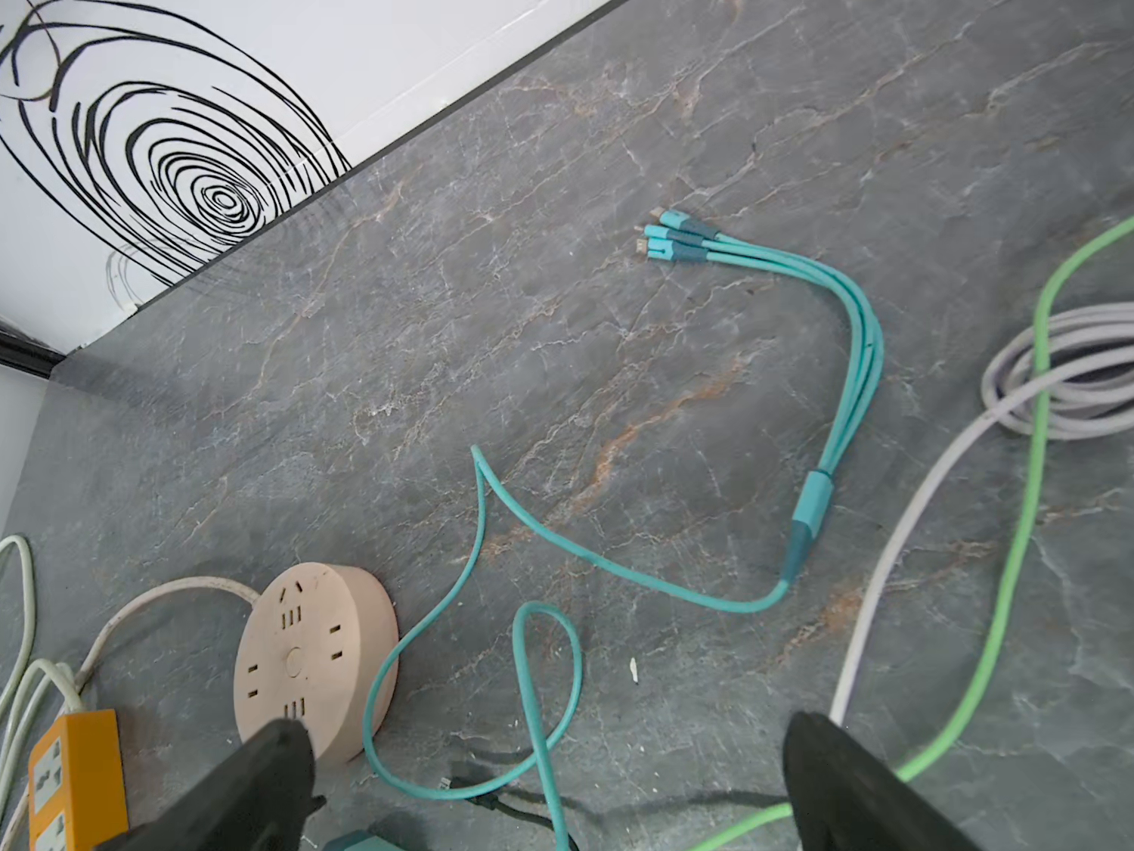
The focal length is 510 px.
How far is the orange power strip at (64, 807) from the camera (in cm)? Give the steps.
Physical size ~ 6.8 cm
Opposite edges: (28, 808), (126, 807)
Size in the image = sqrt((126 - 28)**2 + (808 - 807)**2) = 98 px
Depth = focal length * physical size / size in the image = 510 * 6.8 / 98 = 35.4 cm
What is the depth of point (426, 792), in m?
0.24
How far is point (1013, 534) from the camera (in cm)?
17.0
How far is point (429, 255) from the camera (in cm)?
36.1
